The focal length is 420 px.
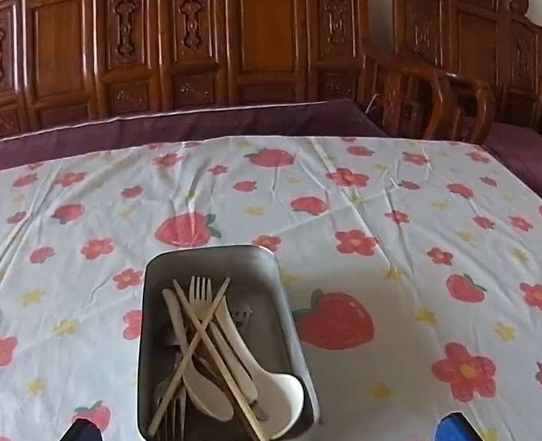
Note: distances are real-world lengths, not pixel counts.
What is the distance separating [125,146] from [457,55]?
1206 mm

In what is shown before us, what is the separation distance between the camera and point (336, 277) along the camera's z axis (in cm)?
44.5

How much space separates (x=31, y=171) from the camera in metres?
0.691

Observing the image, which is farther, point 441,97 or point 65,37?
point 65,37

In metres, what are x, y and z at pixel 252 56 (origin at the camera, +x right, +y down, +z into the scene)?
(-0.060, -0.554, 1.317)

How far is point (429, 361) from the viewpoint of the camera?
1.136ft

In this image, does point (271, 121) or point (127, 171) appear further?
point (271, 121)

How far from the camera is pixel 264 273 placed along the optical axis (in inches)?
15.92

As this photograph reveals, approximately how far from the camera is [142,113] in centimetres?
131.2

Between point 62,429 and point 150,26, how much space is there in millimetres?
1283

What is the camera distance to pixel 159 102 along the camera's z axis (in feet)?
4.336

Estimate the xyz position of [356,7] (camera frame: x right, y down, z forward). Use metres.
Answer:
(0.291, -0.758, 1.296)

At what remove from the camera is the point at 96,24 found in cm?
119.7

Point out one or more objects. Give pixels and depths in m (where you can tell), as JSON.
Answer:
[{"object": "white tablecloth", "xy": [406, 263], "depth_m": 0.470}, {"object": "white ceramic spoon", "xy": [281, 398], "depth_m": 0.289}, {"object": "grey metal tray", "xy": [283, 317]}, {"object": "carved wooden bench", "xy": [257, 34], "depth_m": 1.293}]

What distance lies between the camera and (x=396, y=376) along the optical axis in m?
0.332

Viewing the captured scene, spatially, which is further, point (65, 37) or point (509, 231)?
point (65, 37)

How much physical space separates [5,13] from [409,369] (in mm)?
1590

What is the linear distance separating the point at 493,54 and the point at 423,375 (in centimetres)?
152.3
